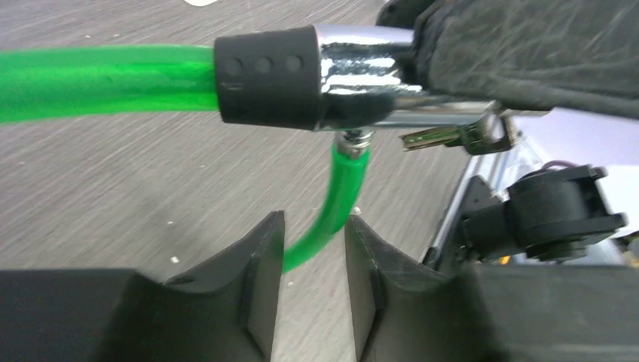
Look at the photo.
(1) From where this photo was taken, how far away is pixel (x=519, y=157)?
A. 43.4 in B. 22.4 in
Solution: B. 22.4 in
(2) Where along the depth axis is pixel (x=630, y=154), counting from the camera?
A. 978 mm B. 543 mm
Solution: B. 543 mm
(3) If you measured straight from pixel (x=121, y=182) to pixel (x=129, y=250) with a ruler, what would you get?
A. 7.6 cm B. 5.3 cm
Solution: B. 5.3 cm
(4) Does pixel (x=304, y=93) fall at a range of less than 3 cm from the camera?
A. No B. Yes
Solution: A. No
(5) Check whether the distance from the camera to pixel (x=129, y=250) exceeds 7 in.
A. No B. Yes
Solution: B. Yes
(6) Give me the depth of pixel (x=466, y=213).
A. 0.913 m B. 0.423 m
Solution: B. 0.423 m
